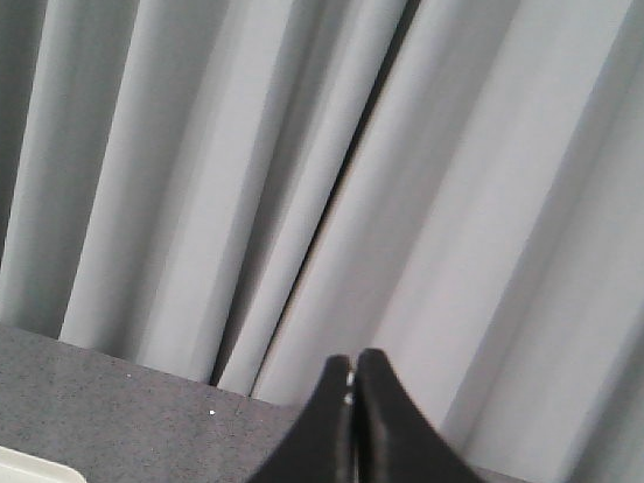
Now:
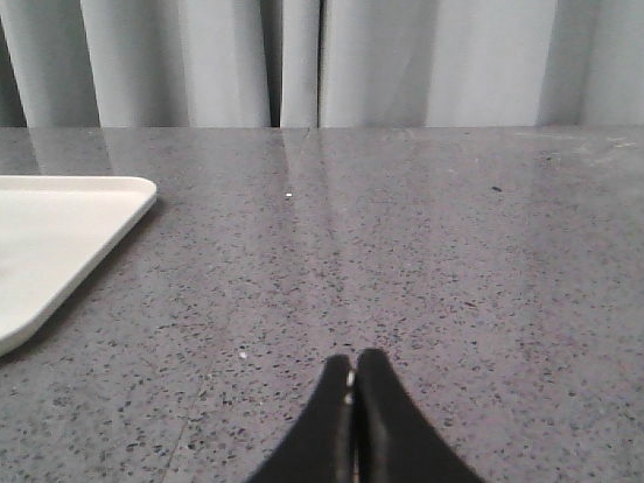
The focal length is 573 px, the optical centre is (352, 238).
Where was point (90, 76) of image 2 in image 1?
[66, 284]
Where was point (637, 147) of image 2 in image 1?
out of view
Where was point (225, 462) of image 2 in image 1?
out of view
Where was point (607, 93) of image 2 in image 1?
[495, 430]
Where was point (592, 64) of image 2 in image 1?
[487, 405]
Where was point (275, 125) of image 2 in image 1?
[213, 384]
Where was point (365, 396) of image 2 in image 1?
on the gripper
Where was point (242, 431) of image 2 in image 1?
out of view
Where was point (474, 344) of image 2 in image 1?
out of view
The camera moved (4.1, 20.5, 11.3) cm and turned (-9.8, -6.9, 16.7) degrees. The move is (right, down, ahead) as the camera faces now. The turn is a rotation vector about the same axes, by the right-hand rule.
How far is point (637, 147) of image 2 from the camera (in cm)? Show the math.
In image 1: out of view, so can't triangulate
Estimated depth ≈ 53.9 cm
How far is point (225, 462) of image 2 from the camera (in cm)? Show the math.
In image 1: out of view, so can't triangulate
Estimated depth ≈ 20.7 cm
